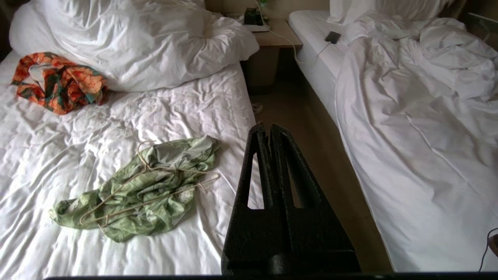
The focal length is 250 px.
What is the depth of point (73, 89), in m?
0.998
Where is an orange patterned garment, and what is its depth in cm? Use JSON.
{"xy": [58, 82], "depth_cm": 98.5}
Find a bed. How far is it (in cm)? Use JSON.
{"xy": [218, 105], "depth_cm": 109.9}
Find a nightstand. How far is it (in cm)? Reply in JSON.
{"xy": [276, 39], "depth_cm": 178.5}
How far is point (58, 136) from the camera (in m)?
0.927
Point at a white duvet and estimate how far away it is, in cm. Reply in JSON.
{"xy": [136, 39], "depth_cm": 103.7}
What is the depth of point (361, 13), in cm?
163.6
